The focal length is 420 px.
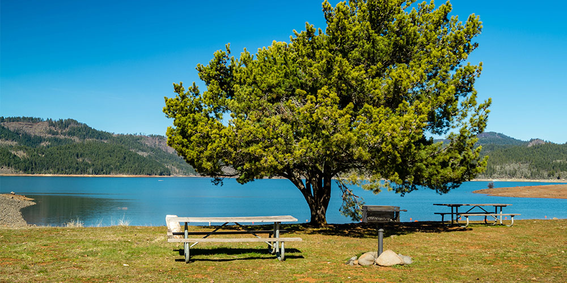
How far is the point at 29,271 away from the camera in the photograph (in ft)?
26.9

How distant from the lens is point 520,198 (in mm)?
78938

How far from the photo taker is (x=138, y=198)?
7188 centimetres

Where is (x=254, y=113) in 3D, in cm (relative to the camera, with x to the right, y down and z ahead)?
(-109, -107, 1590)

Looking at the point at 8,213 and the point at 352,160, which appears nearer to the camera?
the point at 352,160

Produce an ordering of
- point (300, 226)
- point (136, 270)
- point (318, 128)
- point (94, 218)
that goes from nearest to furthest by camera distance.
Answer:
point (136, 270) → point (318, 128) → point (300, 226) → point (94, 218)

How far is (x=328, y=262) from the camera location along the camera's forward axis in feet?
32.9

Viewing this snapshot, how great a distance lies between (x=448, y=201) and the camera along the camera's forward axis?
6856 centimetres

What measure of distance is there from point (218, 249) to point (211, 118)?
6077 millimetres

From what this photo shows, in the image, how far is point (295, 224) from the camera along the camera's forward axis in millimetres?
19328

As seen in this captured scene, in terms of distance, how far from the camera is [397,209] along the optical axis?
970 cm

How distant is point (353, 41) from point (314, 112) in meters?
3.64

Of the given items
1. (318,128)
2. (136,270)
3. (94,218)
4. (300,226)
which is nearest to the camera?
(136,270)

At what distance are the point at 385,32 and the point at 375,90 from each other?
3207 mm

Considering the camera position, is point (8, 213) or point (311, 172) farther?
point (8, 213)

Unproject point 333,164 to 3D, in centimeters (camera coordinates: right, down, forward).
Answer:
(187, 89, 1573)

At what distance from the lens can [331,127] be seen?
1406 centimetres

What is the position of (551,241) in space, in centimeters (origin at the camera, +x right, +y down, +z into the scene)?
(868, 324, 1351)

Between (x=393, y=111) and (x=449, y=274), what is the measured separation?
27.5 ft

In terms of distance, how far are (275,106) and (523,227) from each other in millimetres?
11960

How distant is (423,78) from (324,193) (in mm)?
7120

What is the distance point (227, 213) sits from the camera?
4675cm
